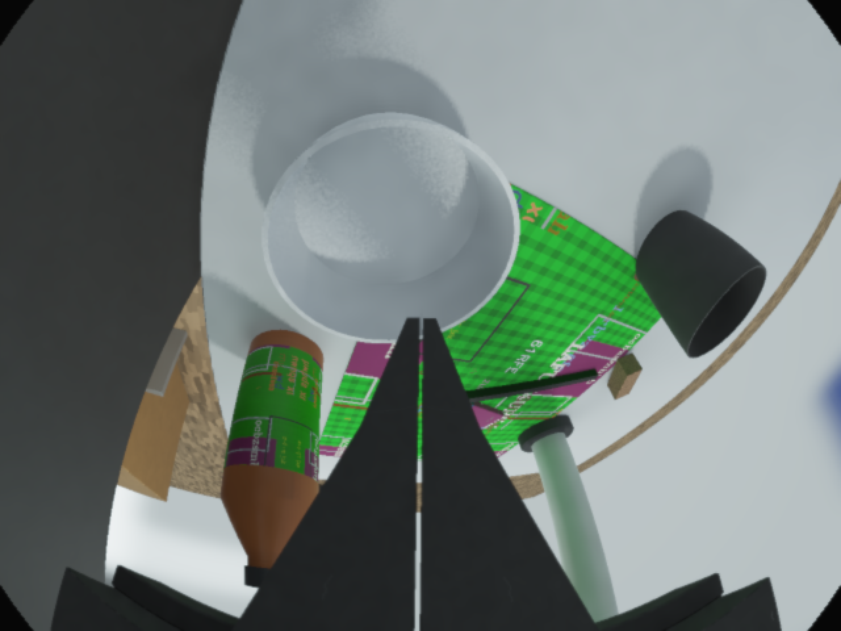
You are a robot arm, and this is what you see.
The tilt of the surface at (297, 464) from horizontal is 90 degrees.
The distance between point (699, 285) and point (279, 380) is 11.5 inches.
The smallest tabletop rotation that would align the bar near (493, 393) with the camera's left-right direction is 1 degree.
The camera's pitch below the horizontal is 45 degrees.
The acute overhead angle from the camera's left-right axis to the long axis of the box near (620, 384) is 74 degrees.
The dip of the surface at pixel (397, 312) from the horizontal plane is 87 degrees.
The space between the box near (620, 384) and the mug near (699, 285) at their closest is 3.2 inches.
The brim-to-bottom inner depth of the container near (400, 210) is 1.8 inches.
